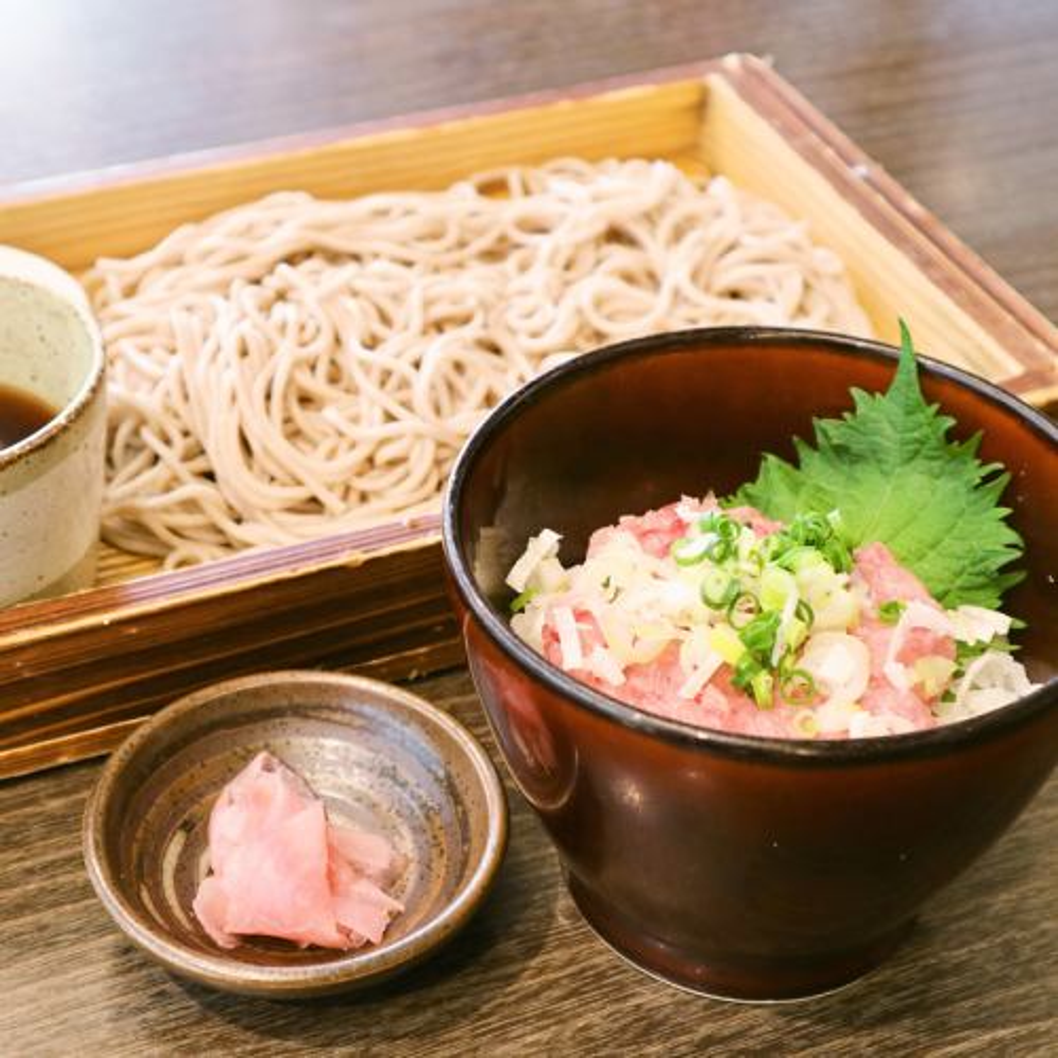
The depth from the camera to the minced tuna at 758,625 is 16.4 in.
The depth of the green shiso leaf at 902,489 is 18.0 in.
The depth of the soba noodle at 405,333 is 23.8 in.
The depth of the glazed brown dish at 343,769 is 18.5 in.
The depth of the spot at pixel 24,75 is 30.3 in.
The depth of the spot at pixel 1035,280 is 26.0 in.
